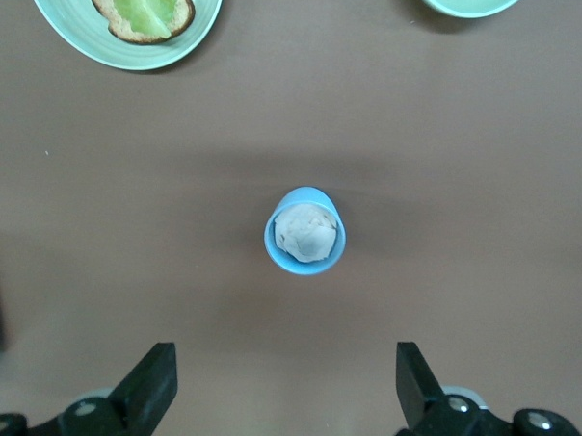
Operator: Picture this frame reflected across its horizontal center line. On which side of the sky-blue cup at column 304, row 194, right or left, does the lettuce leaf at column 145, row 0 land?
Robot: left
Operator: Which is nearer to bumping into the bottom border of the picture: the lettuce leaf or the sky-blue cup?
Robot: the sky-blue cup
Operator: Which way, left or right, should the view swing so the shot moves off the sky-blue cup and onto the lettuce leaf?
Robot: left
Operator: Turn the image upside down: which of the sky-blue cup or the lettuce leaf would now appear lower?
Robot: the lettuce leaf
